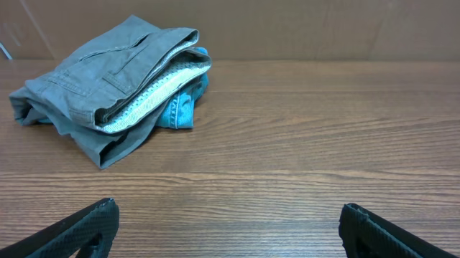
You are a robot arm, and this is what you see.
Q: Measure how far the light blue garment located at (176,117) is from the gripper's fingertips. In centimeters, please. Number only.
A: 29
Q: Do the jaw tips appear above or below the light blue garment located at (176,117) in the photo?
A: below
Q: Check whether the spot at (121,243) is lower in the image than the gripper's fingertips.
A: yes
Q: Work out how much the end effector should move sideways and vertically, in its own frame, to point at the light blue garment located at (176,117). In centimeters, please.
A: left 8, down 7
